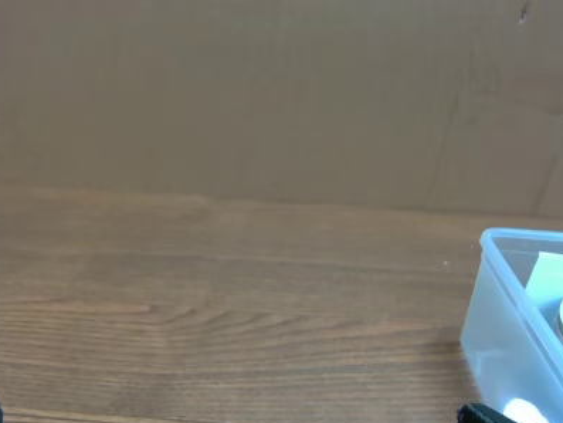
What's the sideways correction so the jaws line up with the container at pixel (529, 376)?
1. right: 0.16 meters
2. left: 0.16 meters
1.

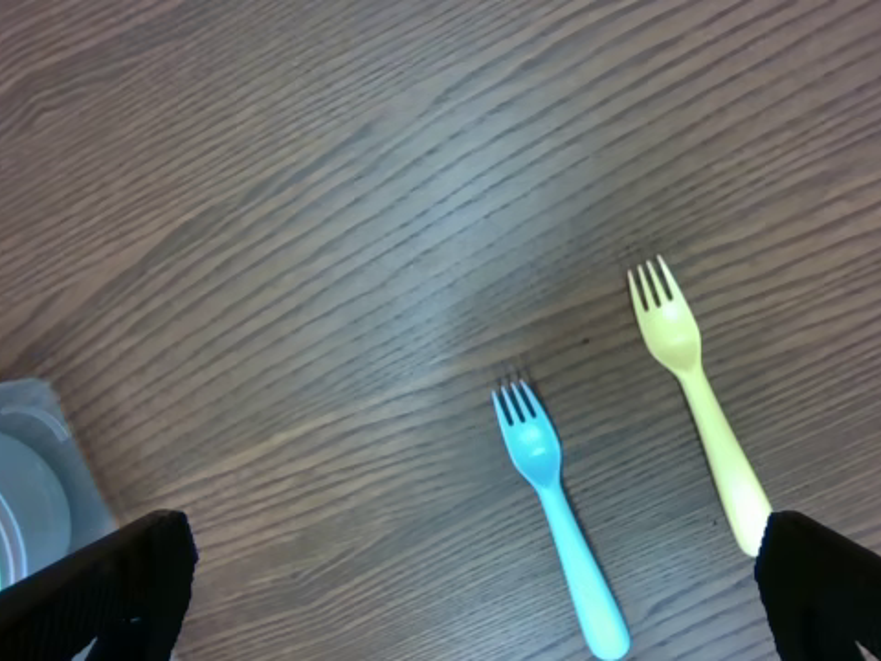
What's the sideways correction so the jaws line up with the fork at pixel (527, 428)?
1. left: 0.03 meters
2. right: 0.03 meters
2.

